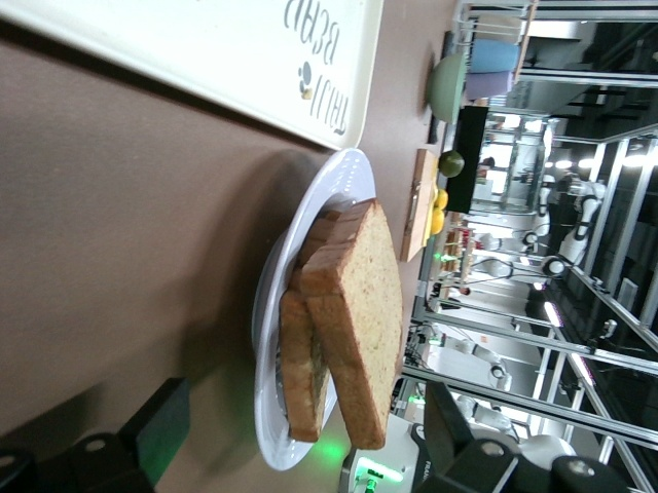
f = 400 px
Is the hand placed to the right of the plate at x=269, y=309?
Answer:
yes
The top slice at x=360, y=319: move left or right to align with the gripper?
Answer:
left
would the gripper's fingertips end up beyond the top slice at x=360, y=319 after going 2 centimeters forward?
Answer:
no
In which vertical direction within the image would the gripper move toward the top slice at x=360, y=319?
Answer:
up
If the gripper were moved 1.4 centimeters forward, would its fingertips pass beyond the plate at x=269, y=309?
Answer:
no
